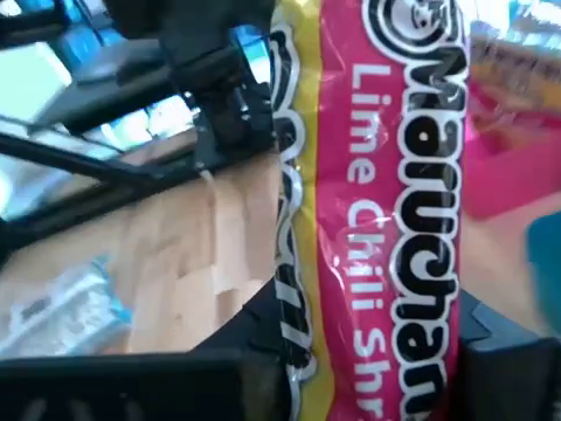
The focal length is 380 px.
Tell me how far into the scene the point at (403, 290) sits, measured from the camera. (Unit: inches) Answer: Approximately 2.3 inches.
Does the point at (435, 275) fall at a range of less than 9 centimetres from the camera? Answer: Yes.
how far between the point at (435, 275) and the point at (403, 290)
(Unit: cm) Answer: Approximately 0.6 centimetres.
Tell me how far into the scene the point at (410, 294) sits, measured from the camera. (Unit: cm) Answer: Approximately 5.8 centimetres.
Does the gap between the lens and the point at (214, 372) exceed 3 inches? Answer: No.
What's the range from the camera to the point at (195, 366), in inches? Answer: Approximately 1.4 inches.
